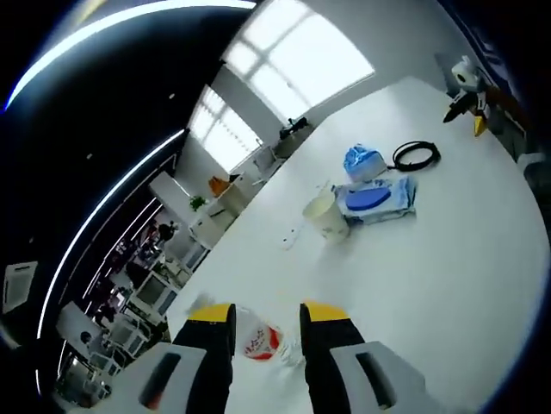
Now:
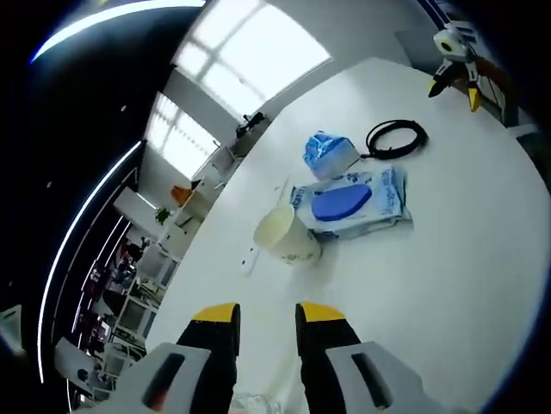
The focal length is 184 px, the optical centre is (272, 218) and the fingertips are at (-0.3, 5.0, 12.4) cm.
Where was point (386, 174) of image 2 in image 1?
[402, 181]
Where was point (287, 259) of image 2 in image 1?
[325, 231]
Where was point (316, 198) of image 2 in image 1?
[349, 195]
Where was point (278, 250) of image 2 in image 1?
[321, 221]
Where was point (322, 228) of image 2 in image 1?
[351, 214]
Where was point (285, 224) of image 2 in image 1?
[327, 206]
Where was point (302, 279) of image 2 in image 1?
[333, 250]
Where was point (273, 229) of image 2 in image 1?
[317, 209]
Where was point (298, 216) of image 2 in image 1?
[336, 202]
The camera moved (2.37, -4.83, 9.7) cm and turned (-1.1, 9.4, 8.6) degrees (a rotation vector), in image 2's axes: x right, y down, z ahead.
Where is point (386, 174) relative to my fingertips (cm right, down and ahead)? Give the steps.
In image 1: (402, 181)
Lens distortion: too large to triangulate
Estimated depth ~ 23.2 cm
Right of the camera ~ 17.1 cm
Down from the camera ~ -6.6 cm
Offset = (right, down, depth) - fingertips = (17.1, -6.6, 23.2) - (-0.3, 5.0, 12.4) = (17.4, -11.6, 10.8) cm
Would closing now pinch that exact spot? no
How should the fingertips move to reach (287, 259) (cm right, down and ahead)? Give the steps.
In image 1: (325, 231)
Lens distortion: small
With the camera's turn undone = (325, 231) rotated by (1.1, -9.4, -8.6) degrees = (295, 222)
Parallax in y = 222 - 259 = -37 px
Pixels from centre = 222 - 218 = 4 px
Depth = (focal length * move down - pixels from centre * move ahead) / parallax = (184 * (-4.83) - 4 * 9.7) / (-37) = (-888.72 - 38.8) / (-37) = -927.52 / (-37) = 25.1 cm
Right of the camera = (x - centre x) * depth / focal length = (287 - 272) * 25.1 / 184 = 2.0 cm
Down from the camera = (y - centre y) * depth / focal length = (259 - 218) * 25.1 / 184 = 5.6 cm
Offset = (right, down, depth) - fingertips = (2.0, 5.6, 25.1) - (-0.3, 5.0, 12.4) = (2.3, 0.6, 12.7) cm
Would closing now pinch that exact spot? no
